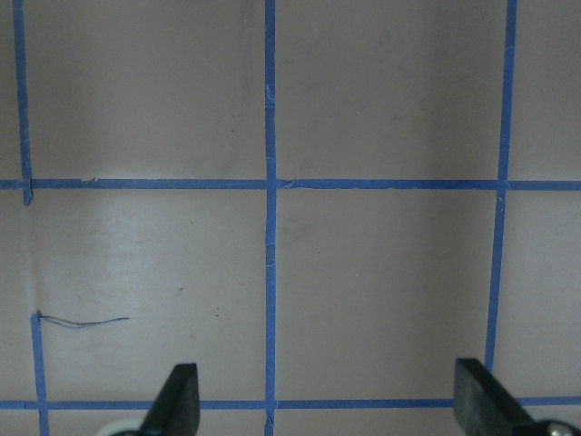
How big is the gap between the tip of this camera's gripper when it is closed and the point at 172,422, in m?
0.06

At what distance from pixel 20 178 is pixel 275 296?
28.5 cm

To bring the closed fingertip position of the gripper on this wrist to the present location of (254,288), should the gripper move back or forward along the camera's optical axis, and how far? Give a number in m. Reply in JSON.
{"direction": "forward", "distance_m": 0.284}

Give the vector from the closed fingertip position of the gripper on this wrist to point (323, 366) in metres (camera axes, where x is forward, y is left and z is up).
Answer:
(0.297, -0.022, -0.103)

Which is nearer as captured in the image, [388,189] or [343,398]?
[388,189]

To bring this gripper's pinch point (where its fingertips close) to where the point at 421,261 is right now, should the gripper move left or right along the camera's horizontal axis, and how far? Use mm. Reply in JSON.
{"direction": "right", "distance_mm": 124}

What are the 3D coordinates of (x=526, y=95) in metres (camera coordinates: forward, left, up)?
(0.425, -0.237, 0.123)

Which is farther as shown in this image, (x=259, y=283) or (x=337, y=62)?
(x=259, y=283)

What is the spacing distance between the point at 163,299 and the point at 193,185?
12.4 centimetres

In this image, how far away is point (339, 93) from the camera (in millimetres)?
421

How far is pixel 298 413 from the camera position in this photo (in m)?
0.46

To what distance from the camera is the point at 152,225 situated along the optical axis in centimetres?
43.3

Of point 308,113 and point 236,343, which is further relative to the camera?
point 236,343

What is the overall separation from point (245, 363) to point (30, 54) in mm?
380

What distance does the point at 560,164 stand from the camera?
43.5cm

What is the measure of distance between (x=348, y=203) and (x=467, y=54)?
0.19 m

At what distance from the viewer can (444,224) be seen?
440 millimetres

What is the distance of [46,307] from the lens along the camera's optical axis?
0.44 meters

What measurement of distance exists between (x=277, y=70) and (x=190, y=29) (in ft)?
0.30

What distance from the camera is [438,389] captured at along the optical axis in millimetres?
464

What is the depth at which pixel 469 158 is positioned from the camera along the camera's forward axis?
17.02 inches

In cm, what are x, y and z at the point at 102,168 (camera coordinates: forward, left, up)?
(42.4, 19.1, 5.0)

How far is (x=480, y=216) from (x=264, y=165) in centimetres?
23.1

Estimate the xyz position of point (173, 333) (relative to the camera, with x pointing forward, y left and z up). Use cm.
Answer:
(44.9, 12.6, -12.3)

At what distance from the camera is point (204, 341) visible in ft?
1.48
